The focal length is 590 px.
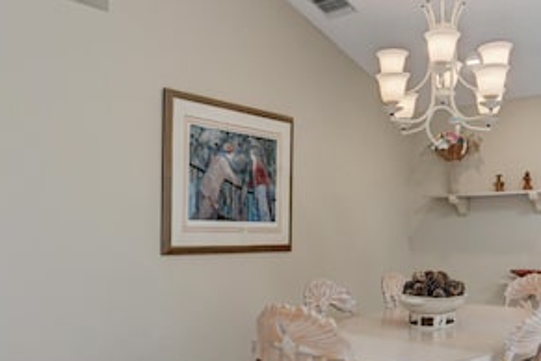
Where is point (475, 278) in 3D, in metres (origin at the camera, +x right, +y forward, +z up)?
(1.97, 5.62, -0.94)

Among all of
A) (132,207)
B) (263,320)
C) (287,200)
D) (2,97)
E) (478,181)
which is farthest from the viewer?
(478,181)

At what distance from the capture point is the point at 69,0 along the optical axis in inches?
136

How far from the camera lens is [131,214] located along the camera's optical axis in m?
3.66

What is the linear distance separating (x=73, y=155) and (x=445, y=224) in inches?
150

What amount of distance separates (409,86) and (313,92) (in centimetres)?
101

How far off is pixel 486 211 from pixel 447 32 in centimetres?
330

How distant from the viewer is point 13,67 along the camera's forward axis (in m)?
3.16

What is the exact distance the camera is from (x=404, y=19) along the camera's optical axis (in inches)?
183

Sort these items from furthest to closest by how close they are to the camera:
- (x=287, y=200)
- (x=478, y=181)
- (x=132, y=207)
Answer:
1. (x=478, y=181)
2. (x=287, y=200)
3. (x=132, y=207)

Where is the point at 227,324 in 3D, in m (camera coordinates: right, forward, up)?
(-0.31, 4.20, -1.04)

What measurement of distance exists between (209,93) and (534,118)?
3039mm

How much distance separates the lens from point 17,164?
10.3ft

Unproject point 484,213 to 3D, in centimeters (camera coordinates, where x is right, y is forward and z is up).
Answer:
(205, 561, -32)

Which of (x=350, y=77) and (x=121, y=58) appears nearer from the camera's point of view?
(x=121, y=58)

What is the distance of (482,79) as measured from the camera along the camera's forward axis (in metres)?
2.83

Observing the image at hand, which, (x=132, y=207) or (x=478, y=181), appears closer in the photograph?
(x=132, y=207)

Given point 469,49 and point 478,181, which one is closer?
point 469,49

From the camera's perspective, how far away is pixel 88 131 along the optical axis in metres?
3.46

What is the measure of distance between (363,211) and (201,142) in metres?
2.02

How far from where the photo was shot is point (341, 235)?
523 centimetres

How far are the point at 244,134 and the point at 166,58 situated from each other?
2.67ft

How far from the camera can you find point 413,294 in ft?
10.1
